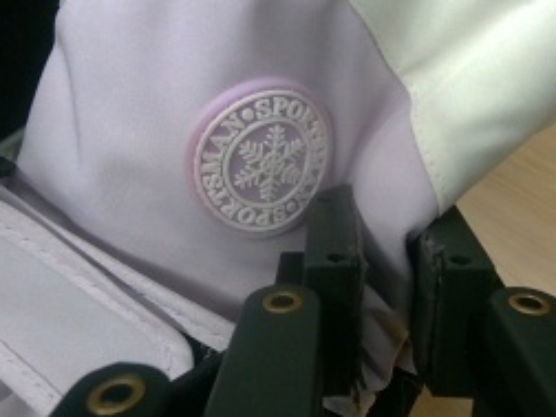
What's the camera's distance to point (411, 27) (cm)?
about 8.6 cm
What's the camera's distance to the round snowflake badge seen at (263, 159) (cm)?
about 9.3 cm
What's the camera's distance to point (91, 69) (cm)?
about 8.7 cm
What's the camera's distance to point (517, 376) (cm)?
about 5.9 cm
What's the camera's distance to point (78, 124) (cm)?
about 9.0 cm
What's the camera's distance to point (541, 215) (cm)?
about 27.2 cm
